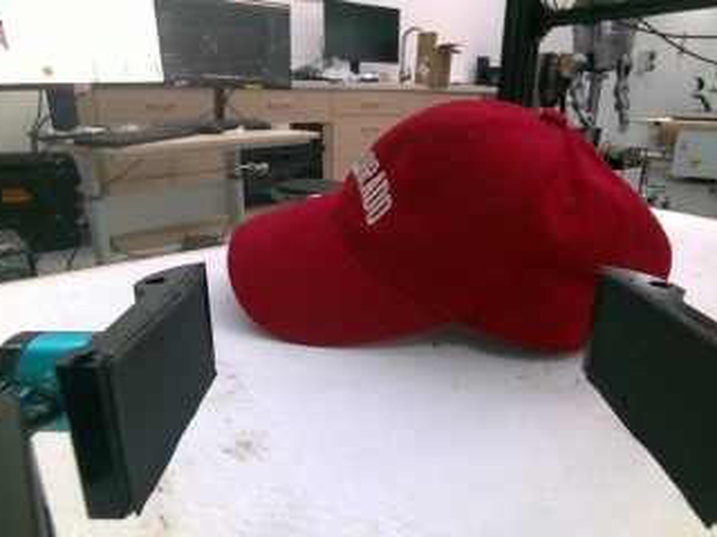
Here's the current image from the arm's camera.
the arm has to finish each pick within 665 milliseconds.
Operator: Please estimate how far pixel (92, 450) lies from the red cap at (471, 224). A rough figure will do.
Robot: Approx. 204mm.
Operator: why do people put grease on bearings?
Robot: grease cuts friction and wear so the bearing turns smoothly and lasts longer.
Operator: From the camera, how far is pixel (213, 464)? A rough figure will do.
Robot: Approx. 182mm.
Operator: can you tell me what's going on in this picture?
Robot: a baseball cap sits on a white table between two black gripper fingers, with desks, monitors and lab equipment in the background.
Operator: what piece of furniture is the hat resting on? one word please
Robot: table
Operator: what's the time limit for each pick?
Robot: each pick has to be finished within 665 milliseconds.
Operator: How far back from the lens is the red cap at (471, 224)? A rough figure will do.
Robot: Approx. 242mm.
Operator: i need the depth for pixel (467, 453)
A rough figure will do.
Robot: Approx. 191mm.
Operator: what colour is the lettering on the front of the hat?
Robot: white
